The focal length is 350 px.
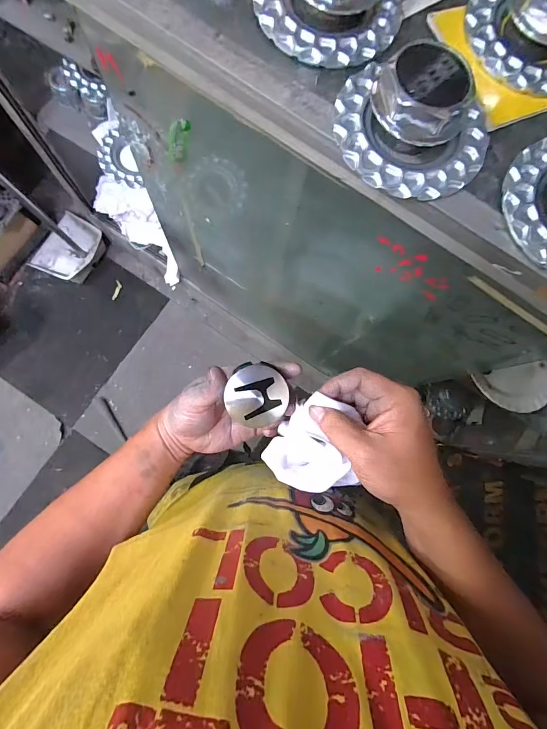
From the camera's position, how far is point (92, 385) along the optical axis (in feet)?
4.324

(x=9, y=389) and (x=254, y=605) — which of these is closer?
(x=254, y=605)

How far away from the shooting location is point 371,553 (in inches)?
11.25

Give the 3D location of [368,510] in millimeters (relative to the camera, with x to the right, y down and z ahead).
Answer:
(96, 148, 359)

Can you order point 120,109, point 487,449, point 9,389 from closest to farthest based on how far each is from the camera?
point 120,109
point 487,449
point 9,389

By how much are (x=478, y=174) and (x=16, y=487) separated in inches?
61.78

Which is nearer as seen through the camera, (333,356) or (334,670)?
(334,670)

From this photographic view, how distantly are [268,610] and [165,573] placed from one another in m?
0.071

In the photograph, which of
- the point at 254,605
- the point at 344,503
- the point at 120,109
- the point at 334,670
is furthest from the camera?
the point at 120,109

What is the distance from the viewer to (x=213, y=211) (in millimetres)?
840

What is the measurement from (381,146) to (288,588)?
41.8cm

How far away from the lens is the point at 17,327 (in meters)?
1.340

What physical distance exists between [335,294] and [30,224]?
1221 millimetres

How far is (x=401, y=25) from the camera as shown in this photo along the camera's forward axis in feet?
1.308

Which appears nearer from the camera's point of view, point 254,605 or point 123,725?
point 123,725

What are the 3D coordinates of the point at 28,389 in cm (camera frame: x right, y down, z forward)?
(-90.5, 9.4, 131.0)

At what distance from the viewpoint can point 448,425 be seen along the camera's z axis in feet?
3.840

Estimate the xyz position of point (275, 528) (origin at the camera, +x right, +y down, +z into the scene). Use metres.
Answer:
(0.001, 0.136, 0.295)

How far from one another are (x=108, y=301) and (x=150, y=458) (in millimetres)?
1163

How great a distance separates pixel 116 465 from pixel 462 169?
1.529ft

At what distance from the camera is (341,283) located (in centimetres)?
69.8

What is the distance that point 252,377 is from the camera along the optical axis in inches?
12.24

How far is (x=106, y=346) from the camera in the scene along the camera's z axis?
1.337 m
